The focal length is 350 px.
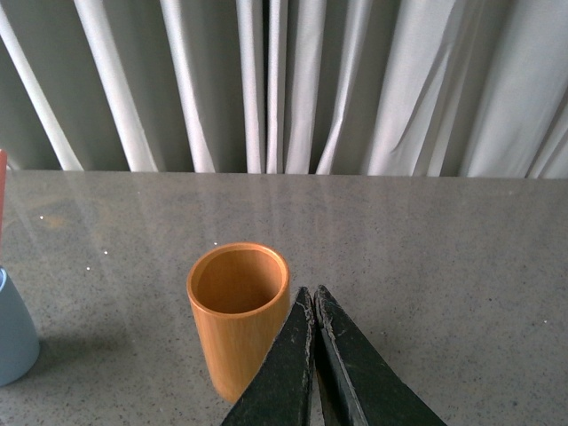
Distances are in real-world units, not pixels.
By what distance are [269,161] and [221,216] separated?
158mm

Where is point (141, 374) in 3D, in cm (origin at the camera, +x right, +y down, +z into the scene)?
(-14.2, 15.8, 35.0)

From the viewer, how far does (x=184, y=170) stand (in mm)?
716

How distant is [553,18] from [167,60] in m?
0.572

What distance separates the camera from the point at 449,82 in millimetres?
552

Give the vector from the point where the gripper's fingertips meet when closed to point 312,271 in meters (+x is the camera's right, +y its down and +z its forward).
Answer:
(0.030, 0.049, 0.364)

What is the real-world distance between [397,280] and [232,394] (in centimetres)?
24.8

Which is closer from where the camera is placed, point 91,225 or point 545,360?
point 545,360

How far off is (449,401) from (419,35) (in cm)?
46.7

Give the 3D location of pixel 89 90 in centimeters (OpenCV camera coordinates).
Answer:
(-34.8, -22.6, 62.6)

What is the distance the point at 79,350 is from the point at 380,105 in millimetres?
554

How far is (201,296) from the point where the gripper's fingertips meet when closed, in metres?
0.210

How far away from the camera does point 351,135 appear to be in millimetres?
636

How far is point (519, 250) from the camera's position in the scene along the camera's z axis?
49.3 centimetres

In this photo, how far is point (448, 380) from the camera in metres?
0.343

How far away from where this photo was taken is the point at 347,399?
2.60 inches

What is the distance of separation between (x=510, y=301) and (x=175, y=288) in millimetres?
410

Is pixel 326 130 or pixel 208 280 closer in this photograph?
pixel 208 280

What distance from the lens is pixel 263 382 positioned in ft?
0.211

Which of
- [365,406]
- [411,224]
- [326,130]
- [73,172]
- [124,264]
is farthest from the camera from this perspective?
[73,172]

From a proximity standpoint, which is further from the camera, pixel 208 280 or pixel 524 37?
pixel 524 37

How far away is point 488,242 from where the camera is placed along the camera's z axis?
50.8 centimetres

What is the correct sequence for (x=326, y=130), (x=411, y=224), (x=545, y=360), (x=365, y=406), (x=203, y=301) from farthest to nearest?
(x=326, y=130) → (x=411, y=224) → (x=545, y=360) → (x=203, y=301) → (x=365, y=406)

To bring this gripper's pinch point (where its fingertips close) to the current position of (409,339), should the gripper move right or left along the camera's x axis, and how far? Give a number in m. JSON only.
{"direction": "right", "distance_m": 0.128}

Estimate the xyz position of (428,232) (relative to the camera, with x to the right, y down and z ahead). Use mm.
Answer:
(215, 24, 526)

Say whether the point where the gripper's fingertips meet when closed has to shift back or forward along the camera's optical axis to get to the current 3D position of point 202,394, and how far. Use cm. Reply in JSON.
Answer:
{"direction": "forward", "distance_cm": 23.3}

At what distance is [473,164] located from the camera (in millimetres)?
645
